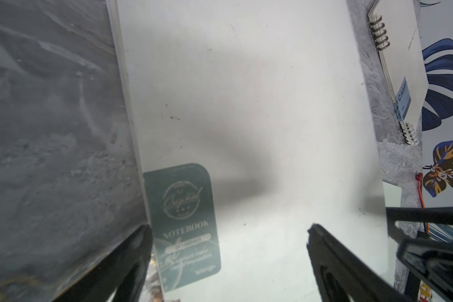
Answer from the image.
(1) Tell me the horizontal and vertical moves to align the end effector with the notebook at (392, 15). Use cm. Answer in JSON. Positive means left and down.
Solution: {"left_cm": -26.2, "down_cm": -12.0}
